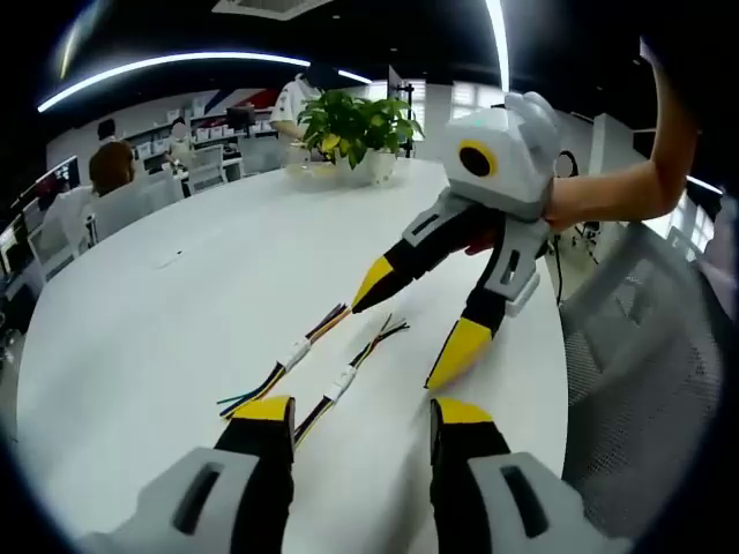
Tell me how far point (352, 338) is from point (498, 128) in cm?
20.1

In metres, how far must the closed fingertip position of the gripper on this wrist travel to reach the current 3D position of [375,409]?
0.055

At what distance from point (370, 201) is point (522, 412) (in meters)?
0.554

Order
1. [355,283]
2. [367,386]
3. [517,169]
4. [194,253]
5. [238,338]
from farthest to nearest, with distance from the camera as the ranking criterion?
[194,253] → [355,283] → [238,338] → [367,386] → [517,169]

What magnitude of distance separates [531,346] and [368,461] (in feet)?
0.644

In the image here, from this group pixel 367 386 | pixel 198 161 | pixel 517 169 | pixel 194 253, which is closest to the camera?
pixel 517 169

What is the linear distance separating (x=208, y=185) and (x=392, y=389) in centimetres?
324.5

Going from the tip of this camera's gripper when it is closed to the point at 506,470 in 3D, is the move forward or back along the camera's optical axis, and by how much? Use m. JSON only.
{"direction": "back", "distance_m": 0.078}

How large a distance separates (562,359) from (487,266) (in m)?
0.167

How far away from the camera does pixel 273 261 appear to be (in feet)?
1.081

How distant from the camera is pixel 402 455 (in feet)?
0.434

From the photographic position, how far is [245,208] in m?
0.558

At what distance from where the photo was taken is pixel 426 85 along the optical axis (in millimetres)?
3792

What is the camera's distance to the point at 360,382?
7.15 inches

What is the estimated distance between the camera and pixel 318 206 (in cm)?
54.8

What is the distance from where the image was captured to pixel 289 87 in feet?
3.984

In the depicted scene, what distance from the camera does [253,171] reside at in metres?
2.412

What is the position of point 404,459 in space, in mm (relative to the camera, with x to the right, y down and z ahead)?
(24, 114, 129)

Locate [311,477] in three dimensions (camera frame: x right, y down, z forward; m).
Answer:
(-0.036, 0.121, 0.116)

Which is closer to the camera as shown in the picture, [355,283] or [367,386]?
[367,386]

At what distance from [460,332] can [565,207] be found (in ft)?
0.473

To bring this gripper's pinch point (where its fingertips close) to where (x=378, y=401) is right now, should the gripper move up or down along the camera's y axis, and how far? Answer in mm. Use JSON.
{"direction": "down", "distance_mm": 35}

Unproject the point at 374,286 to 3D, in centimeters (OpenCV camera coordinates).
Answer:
(0.5, 0.1, 18.7)

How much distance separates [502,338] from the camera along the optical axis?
8.69 inches

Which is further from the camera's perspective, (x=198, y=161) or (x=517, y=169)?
(x=198, y=161)

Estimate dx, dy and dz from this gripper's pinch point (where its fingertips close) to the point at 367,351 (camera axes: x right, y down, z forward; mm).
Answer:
(2, 6, 82)

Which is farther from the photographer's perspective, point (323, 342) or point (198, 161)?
point (198, 161)
